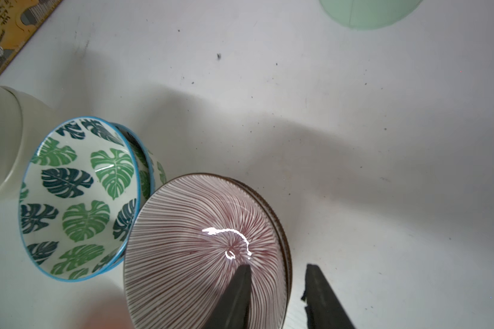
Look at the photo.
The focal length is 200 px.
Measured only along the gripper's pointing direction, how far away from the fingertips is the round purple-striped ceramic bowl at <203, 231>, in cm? 5.8 cm
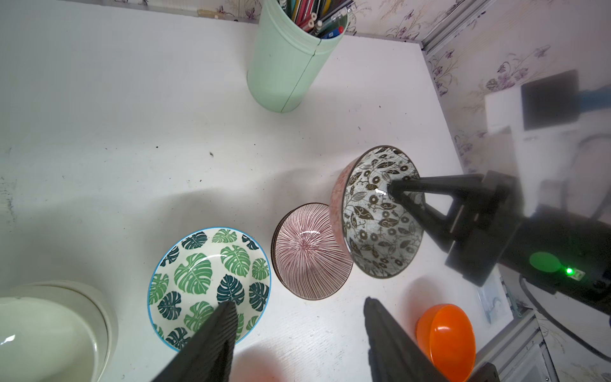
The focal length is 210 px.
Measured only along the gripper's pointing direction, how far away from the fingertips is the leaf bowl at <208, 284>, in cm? 12.6 cm
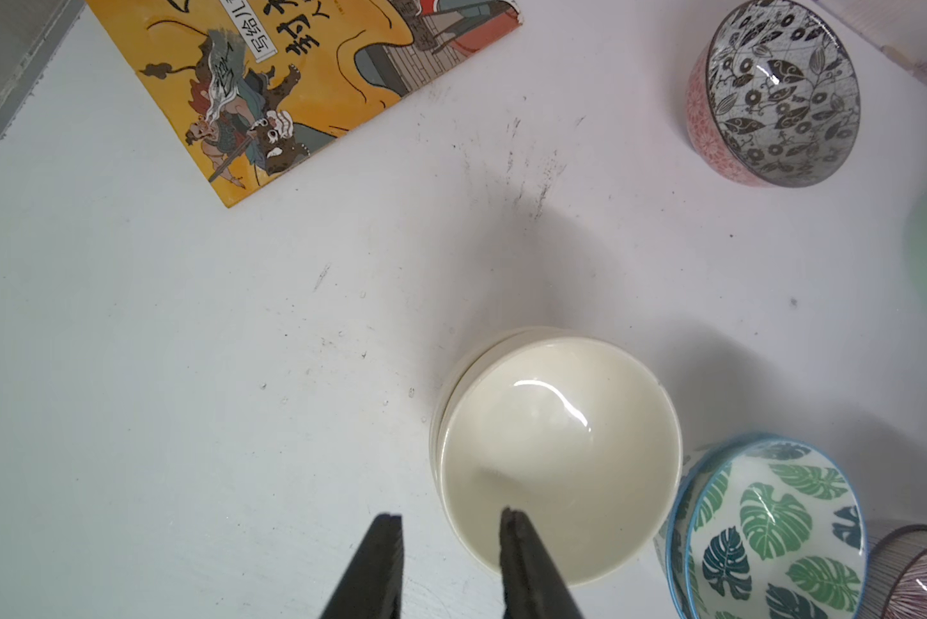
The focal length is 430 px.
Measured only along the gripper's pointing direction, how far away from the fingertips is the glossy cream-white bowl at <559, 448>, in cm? 11.7 cm
